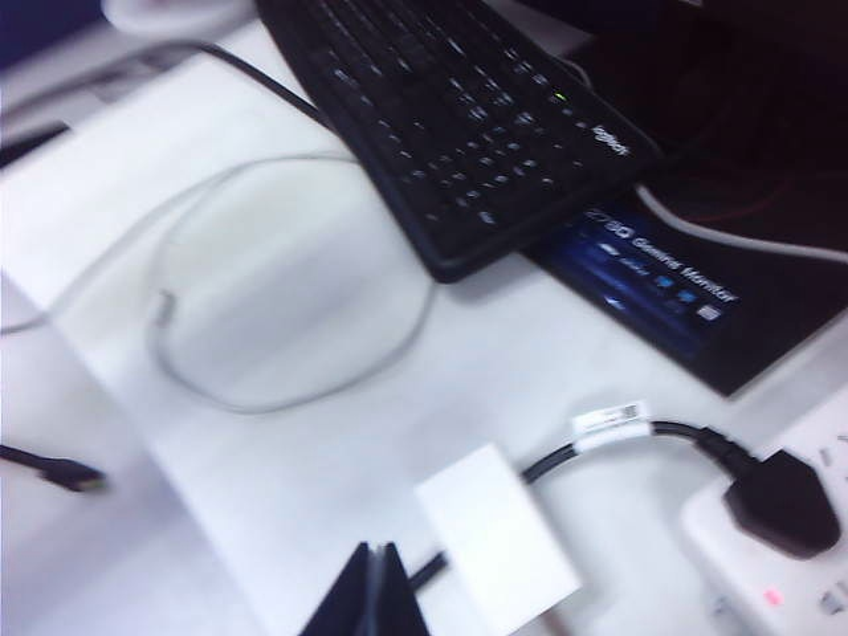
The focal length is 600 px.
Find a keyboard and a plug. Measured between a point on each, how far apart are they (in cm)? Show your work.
Keyboard: at (484, 146), depth ≈ 38.1 cm
Plug: at (778, 502), depth ≈ 23.1 cm
Difference in the image plane ≈ 20.4 cm
Depth difference = 38.1 - 23.1 = 15.0 cm
Total distance = sqrt(difference in the image plane^2 + depth difference^2) = sqrt(20.4^2 + 15.0^2) = 25.3 cm
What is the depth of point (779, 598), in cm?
22.9
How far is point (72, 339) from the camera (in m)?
0.40
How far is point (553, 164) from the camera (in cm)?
35.9
